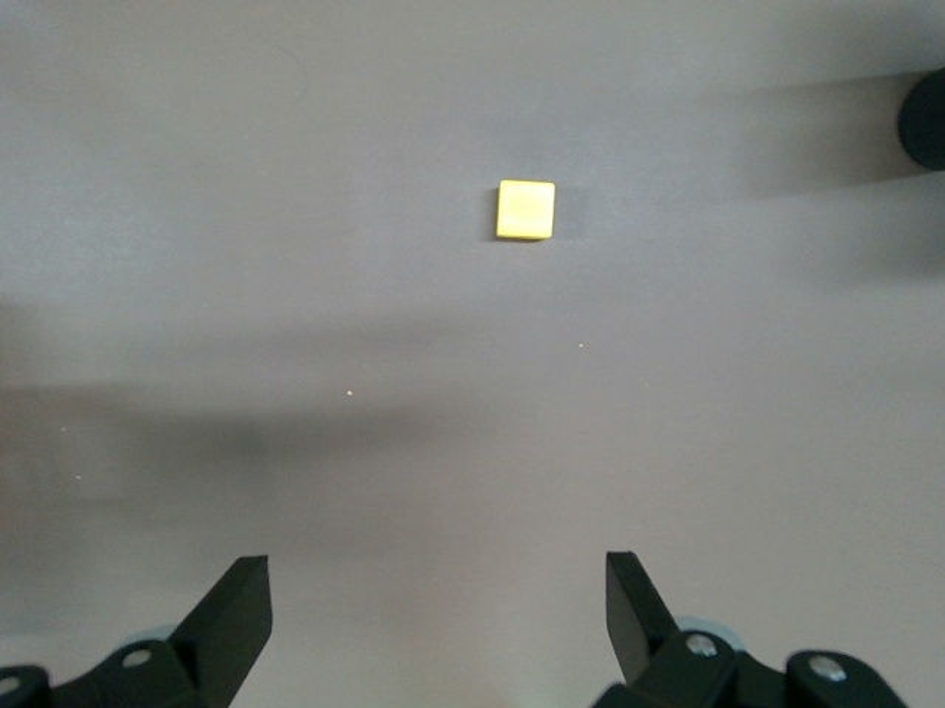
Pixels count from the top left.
<question>If you want to line up with the yellow block, is it a left or a right move?</question>
<answer>right</answer>
<question>how far forward must the claw go to be level with the yellow block
In centimetres, please. Number only.</question>
<answer>37</answer>
<question>vertical gripper-frame offset to the yellow block in centimetres?</question>
<answer>up 16</answer>
